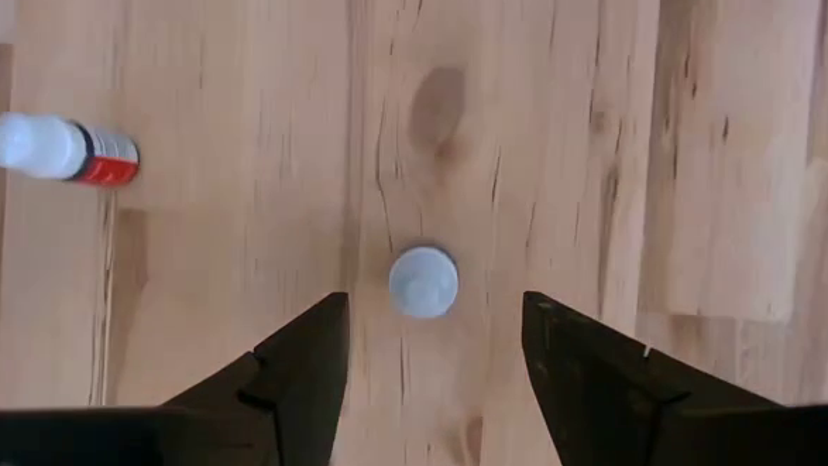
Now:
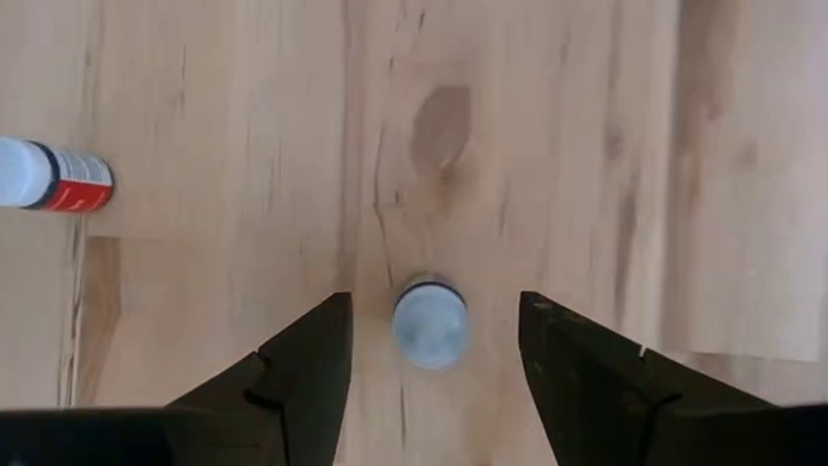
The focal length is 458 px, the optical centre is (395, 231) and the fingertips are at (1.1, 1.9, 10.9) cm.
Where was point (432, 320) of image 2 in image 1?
[427, 282]
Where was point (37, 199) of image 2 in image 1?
[74, 173]
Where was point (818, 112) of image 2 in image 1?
[792, 89]
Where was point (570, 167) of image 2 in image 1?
[558, 141]
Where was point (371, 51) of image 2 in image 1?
[373, 35]
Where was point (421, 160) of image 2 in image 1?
[418, 136]
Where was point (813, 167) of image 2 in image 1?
[787, 140]
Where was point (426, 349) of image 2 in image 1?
[422, 309]
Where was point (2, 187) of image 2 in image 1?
[44, 161]
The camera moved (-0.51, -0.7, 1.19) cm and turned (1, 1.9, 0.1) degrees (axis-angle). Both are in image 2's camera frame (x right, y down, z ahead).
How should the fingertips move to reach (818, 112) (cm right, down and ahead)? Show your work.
In image 1: (792, 89)
Lens distortion: small
Without the rotation = (792, 89) rotated by (-1, -1.9, -0.1) degrees = (764, 101)
Disparity in x = 764 − 818 = -54 px
Pixels from centre = 764 − 395 = 369 px
Depth = (focal length × move right − pixels from centre × move ahead) ÷ disparity = (458 × (-0.51) − 369 × 1.19) ÷ (-54) = (-233.58 − 439.11) ÷ (-54) = -672.69 ÷ (-54) = 12.5 cm
Right of the camera ≈ 11.7 cm
Down from the camera ≈ -3.3 cm
Offset = (right, down, depth) − fingertips = (11.7, -3.3, 12.5) − (1.1, 1.9, 10.9) = (10.6, -5.2, 1.6) cm
Is that point where the fingertips would close? no
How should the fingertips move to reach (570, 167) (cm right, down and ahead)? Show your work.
In image 1: (558, 141)
Lens distortion: small
Without the rotation = (558, 141) rotated by (-1, -1.9, -0.1) degrees = (540, 150)
Disparity in x = 540 − 570 = -30 px
Pixels from centre = 540 − 395 = 145 px
Depth = (focal length × move right − pixels from centre × move ahead) ÷ disparity = (458 × (-0.51) − 145 × 1.19) ÷ (-30) = (-233.58 − 172.55) ÷ (-30) = -406.13 ÷ (-30) = 13.5 cm
Right of the camera = (x − centre x) × depth ÷ focal length = (570 − 395) × 13.5 ÷ 458 = 5.2 cm
Down from the camera = (y − centre y) × depth ÷ focal length = (167 − 231) × 13.5 ÷ 458 = -1.9 cm
Offset = (right, down, depth) − fingertips = (5.2, -1.9, 13.5) − (1.1, 1.9, 10.9) = (4.1, -3.8, 2.6) cm
Is that point where the fingertips would close? no
